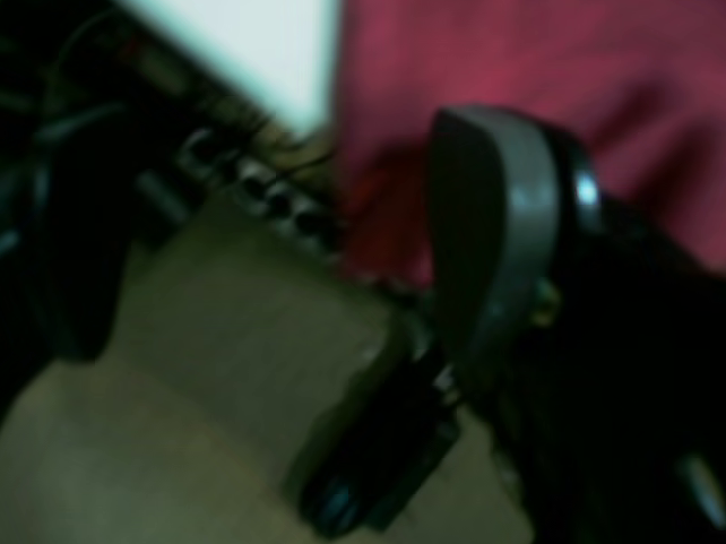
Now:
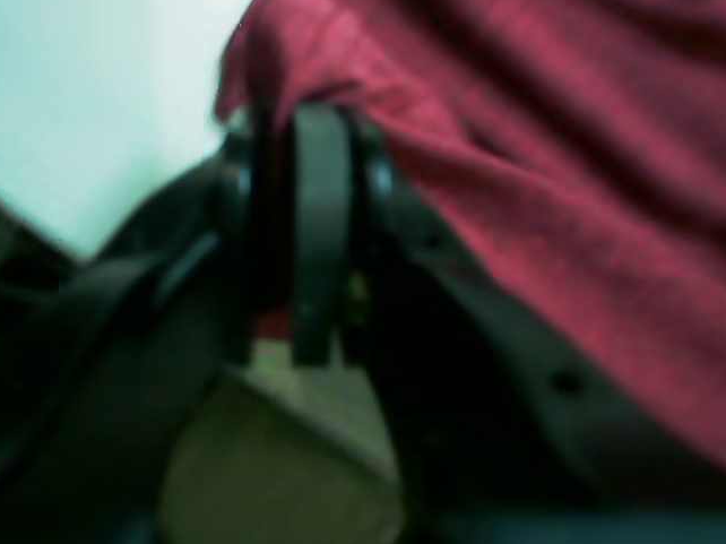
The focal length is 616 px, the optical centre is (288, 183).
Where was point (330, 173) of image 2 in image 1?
moved
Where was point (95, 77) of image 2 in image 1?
out of view
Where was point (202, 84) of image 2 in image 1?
out of view
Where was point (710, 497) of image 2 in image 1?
on the gripper
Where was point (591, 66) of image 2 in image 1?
out of view
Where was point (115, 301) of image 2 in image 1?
on the gripper
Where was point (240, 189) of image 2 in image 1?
on the gripper
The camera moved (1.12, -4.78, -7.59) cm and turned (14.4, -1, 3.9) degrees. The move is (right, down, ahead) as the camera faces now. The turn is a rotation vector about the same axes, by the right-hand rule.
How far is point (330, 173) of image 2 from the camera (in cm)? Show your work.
Same point in image 1: it moved, so can't triangulate
Depth ~ 9.9 cm
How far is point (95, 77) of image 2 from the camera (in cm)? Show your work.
Same point in image 1: out of view, so can't triangulate
Depth ~ 22.2 cm
